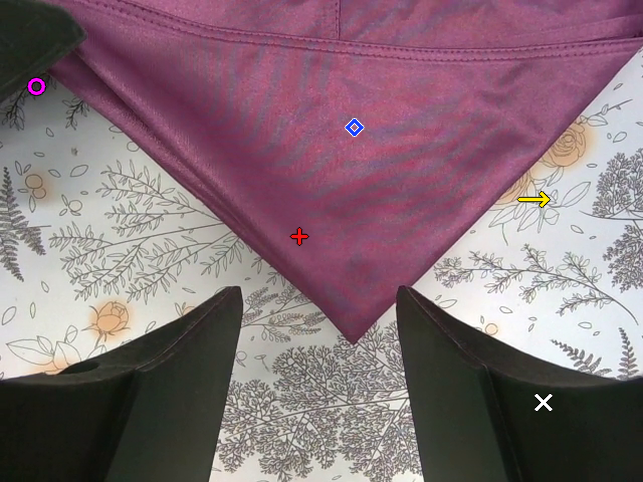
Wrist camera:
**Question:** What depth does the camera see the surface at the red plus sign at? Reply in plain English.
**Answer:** The distance between the camera and the surface at the red plus sign comes out to 20.4 cm.

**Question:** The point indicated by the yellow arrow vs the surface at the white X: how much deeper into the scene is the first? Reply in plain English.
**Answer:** The camera's distance to the point indicated by the yellow arrow is greater than its distance to the surface at the white X by 17.6 cm.

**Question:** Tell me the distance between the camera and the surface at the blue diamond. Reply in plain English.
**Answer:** Measured from the camera, the surface at the blue diamond is 21.2 cm away.

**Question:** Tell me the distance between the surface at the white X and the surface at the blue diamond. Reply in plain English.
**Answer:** distance from the surface at the white X to the surface at the blue diamond is roughly 18.3 cm

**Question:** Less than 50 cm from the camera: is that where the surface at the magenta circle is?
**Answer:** yes

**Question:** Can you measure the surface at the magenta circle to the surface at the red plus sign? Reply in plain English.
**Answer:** The 3D distance between the surface at the magenta circle and the surface at the red plus sign comes to 15.7 cm.

